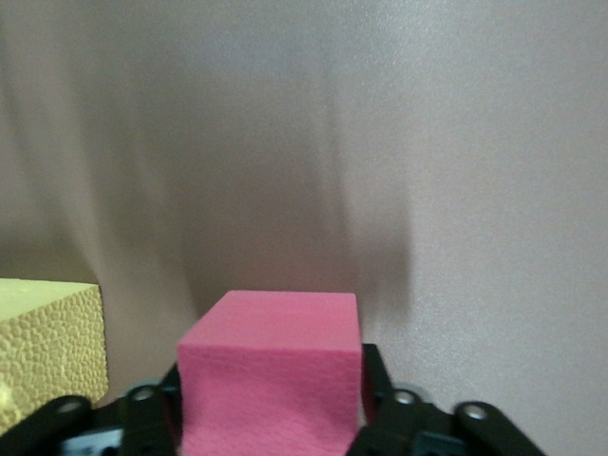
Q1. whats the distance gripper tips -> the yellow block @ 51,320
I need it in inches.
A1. It's 4.0 in.

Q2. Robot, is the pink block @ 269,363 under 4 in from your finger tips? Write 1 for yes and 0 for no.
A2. 1

